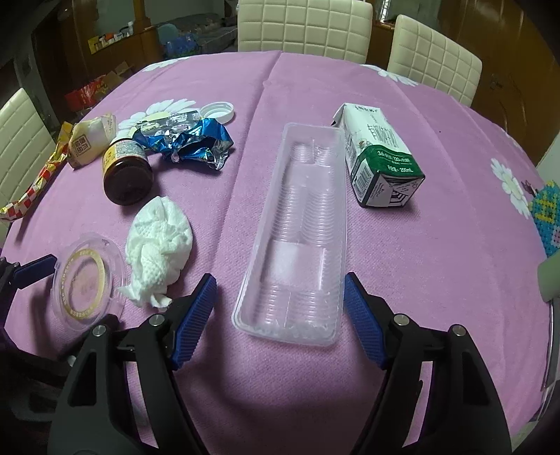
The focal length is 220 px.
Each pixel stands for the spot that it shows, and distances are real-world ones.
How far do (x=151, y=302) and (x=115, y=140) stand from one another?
0.140 m

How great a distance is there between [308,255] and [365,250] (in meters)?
0.041

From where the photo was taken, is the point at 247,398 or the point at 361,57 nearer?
the point at 247,398

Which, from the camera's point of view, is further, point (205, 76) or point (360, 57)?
point (360, 57)

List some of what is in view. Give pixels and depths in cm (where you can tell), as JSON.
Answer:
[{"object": "milk carton", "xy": [378, 157], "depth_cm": 13.4}, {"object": "lid", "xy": [83, 280]}, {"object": "crumpled white tissue", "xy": [157, 241], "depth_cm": 11.2}, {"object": "long clear plastic tray", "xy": [298, 228]}]

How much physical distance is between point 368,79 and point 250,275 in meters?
0.424

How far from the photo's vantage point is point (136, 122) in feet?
0.728

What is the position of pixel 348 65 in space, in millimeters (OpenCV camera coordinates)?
(156, -360, 371)

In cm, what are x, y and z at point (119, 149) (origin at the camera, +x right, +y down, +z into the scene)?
(-12.5, -5.8, 12.7)

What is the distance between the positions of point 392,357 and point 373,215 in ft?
0.390

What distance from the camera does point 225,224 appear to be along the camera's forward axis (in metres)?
0.147

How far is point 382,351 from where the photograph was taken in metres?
0.061

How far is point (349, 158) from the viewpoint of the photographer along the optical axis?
0.173 metres

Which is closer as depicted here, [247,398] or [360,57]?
[247,398]

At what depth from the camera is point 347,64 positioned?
1.225 feet

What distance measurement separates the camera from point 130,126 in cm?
21.9

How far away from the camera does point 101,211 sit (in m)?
0.148

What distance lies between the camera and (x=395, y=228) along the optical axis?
152 mm
